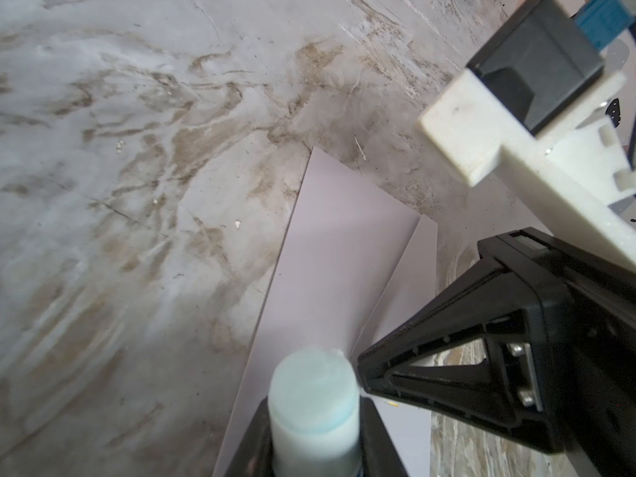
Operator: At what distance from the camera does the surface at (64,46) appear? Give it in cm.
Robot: about 13.5 centimetres
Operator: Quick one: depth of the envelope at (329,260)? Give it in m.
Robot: about 0.161 metres
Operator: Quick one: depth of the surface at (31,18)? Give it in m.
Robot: about 0.133 metres
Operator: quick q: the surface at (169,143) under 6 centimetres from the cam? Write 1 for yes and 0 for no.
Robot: 0
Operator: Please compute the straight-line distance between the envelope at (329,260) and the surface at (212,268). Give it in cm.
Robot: about 6.3 centimetres
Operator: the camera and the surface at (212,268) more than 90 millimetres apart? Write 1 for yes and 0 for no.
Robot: 1
